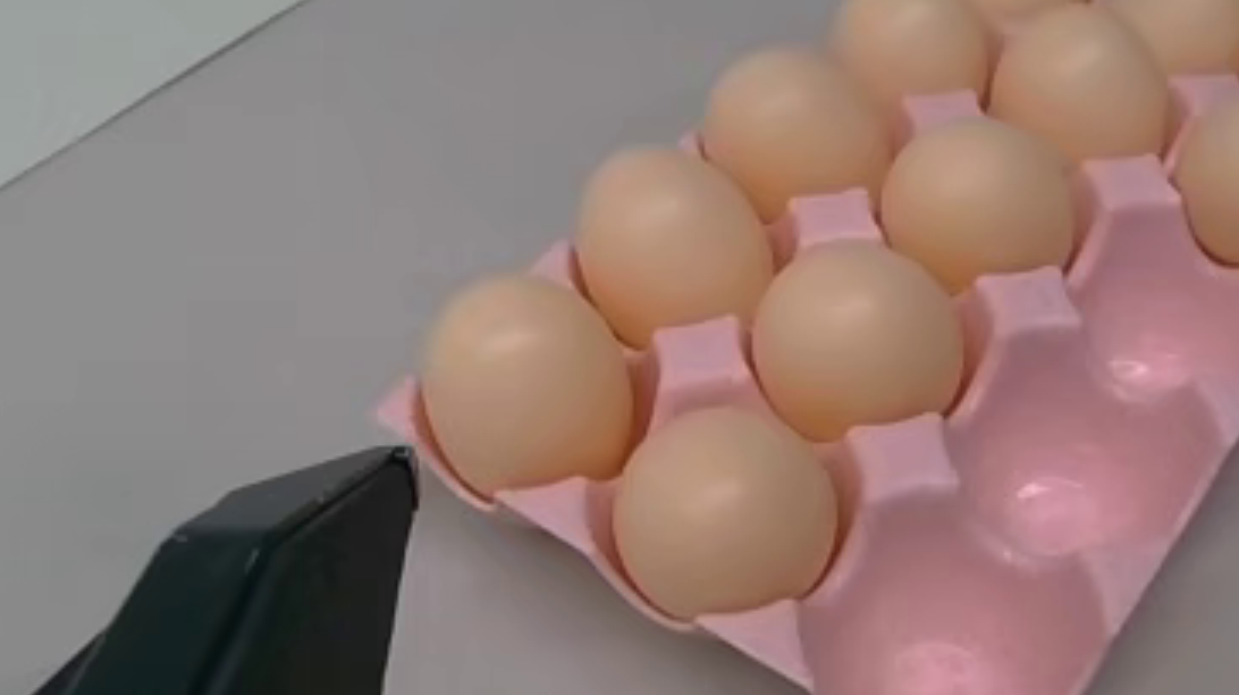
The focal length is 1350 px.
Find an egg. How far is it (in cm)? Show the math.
Location: (522, 366)
Edge pixels: (423, 384), (631, 384)
Size in the image = 631 - 423 = 208 px
Real size: about 3.6 cm
Distance = focal length * real size / size in the image = 1350 * 3.6 / 208 = 23.4 cm
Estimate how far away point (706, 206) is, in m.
0.262
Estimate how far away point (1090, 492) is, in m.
0.254
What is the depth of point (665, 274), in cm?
25.7
